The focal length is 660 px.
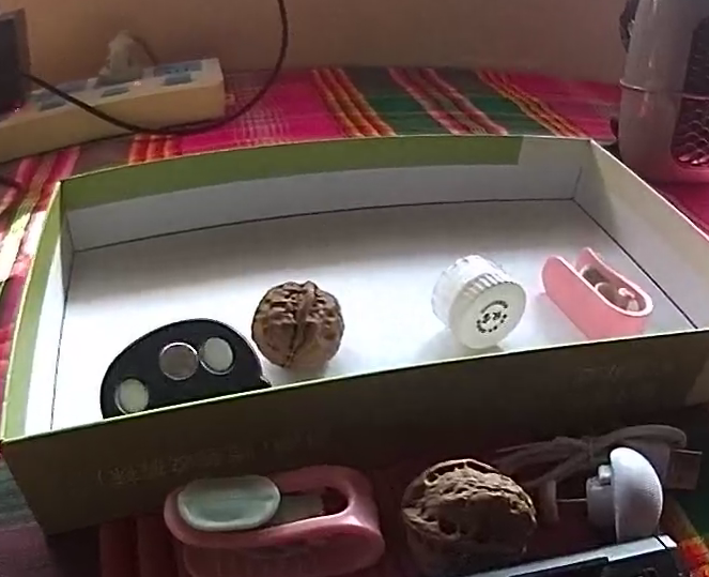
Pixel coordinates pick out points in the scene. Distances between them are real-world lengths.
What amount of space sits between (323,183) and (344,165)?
0.039 feet

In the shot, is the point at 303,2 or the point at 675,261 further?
the point at 303,2

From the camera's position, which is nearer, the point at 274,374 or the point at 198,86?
the point at 274,374

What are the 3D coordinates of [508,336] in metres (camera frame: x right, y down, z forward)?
(0.053, 0.016, 0.225)

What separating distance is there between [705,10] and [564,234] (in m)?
0.165

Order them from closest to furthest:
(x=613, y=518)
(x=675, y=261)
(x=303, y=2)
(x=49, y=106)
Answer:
1. (x=613, y=518)
2. (x=675, y=261)
3. (x=49, y=106)
4. (x=303, y=2)

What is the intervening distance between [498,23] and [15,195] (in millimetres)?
407

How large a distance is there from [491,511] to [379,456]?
0.044 m

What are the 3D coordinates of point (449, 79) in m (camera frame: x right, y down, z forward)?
(0.070, -0.175, 0.524)

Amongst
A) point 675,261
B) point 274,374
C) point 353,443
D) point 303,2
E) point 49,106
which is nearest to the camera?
point 353,443

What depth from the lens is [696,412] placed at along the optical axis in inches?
7.74

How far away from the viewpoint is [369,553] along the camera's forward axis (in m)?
0.140

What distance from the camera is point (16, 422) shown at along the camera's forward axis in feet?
0.487

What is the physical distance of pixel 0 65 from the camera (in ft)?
1.226

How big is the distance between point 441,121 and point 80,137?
23.1cm

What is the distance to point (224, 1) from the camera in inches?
19.26

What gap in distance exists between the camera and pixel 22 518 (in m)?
0.158

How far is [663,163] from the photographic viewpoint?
0.351 metres

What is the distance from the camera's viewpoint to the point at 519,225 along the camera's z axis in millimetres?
292

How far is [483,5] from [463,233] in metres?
0.342

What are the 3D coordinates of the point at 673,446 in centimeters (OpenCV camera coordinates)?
(9.1, 4.3, 16.9)

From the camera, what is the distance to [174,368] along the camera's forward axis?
6.75 inches

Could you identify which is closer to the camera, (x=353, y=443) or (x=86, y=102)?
(x=353, y=443)
